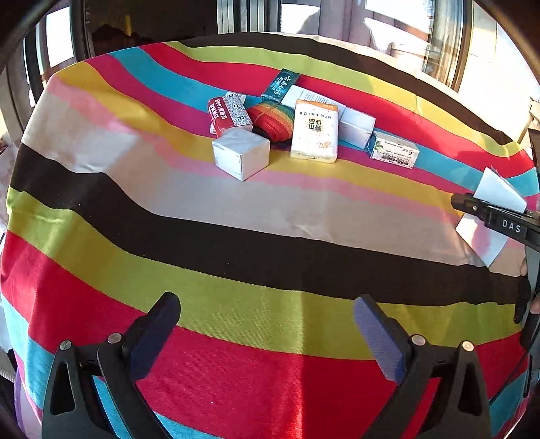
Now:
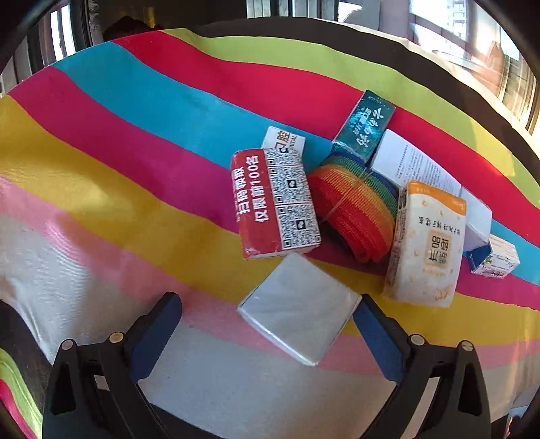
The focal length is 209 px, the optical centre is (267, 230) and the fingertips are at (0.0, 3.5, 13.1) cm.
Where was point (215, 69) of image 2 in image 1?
[197, 66]
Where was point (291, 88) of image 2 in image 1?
[241, 74]
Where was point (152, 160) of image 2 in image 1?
[167, 107]
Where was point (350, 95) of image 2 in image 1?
[273, 73]
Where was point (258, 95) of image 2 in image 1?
[222, 79]
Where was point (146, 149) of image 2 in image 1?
[164, 102]
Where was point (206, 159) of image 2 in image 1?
[195, 108]
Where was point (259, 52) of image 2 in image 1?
[223, 55]
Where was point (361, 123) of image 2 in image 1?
[277, 84]
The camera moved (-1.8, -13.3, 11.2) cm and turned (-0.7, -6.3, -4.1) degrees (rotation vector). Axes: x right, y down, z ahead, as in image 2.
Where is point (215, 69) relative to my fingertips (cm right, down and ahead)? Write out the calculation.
Match in image 1: (197, 66)
Lens distortion: too large to triangulate
Estimated depth: about 17.3 cm
Right of the camera: about -5.7 cm
Down from the camera: about -17.6 cm
From the fingertips = (right, down, depth) - fingertips = (-5.7, -17.6, 17.3) - (0.0, 3.5, 13.1) = (-5.7, -21.1, 4.2) cm
Would closing now pinch that exact spot? no
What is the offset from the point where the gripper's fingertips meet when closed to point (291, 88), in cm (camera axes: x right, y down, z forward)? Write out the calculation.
Match in image 1: (241, 74)
Lens distortion: too large to triangulate
Estimated depth: about 17.4 cm
Right of the camera: about 2.4 cm
Down from the camera: about -14.2 cm
From the fingertips = (right, down, depth) - fingertips = (2.4, -14.2, 17.4) - (0.0, 3.5, 13.1) = (2.4, -17.7, 4.3) cm
Would closing now pinch that exact spot? no
